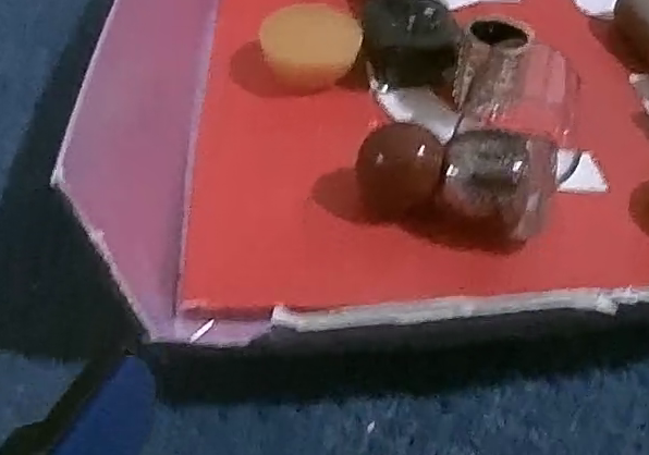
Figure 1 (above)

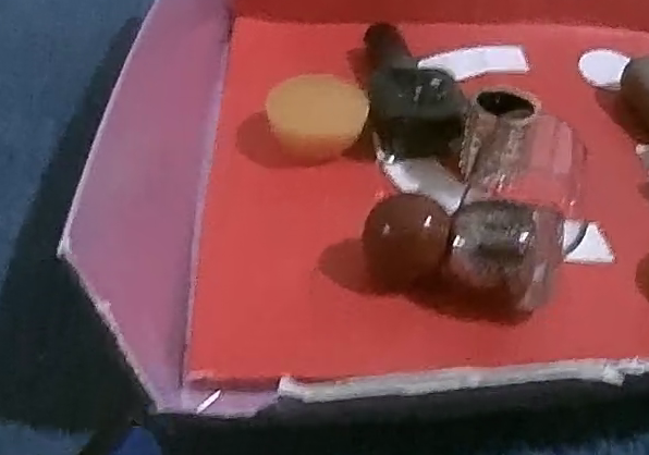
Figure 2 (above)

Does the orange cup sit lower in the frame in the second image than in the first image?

yes

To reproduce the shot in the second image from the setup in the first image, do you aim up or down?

up

